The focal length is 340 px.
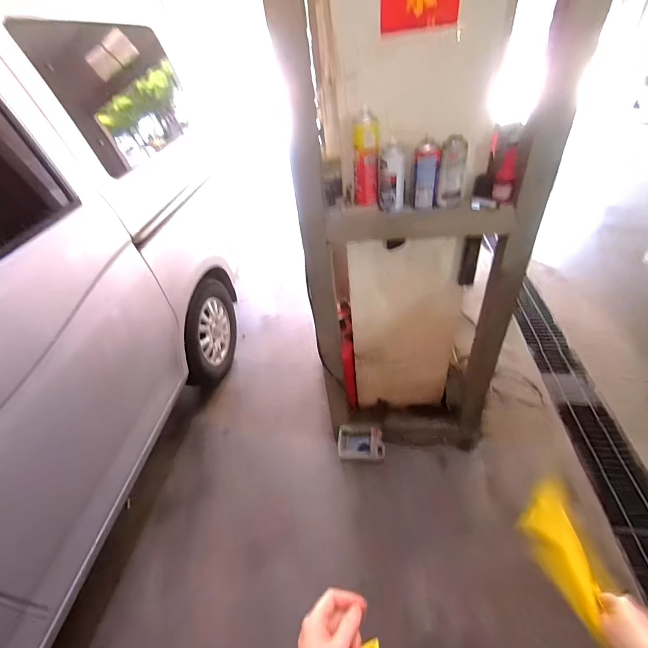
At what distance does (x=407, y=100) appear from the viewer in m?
0.886

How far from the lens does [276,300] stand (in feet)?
8.581

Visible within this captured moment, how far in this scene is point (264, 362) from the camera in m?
2.092

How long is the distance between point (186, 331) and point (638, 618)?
63.61 inches

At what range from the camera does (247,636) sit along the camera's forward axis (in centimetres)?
117.7

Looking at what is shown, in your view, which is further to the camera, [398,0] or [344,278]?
[344,278]

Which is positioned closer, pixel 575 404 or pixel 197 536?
pixel 197 536

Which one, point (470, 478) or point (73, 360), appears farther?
point (470, 478)

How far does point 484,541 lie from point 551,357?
115.2 cm

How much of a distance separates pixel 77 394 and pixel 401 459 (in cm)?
125.7

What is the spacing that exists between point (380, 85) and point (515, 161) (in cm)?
39.8

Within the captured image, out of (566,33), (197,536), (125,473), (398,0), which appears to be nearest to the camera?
(566,33)

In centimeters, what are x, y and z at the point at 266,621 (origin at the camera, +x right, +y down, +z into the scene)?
(-20.5, 106.6, 120.5)

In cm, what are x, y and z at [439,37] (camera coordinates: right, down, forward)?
(27.2, -67.1, 78.8)

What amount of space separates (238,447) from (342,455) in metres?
0.519

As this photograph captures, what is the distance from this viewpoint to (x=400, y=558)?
1.292 m

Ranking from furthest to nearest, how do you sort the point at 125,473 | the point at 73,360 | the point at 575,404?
the point at 575,404
the point at 125,473
the point at 73,360

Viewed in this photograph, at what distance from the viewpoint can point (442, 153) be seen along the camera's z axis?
0.863 metres

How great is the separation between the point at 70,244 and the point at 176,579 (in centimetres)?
123.7

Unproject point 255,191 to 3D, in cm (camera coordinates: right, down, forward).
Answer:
(-48.9, -94.4, 239.9)

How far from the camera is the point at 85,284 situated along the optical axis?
1096 mm

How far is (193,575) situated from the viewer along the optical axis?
4.138 feet

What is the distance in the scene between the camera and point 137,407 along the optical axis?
1.265 meters
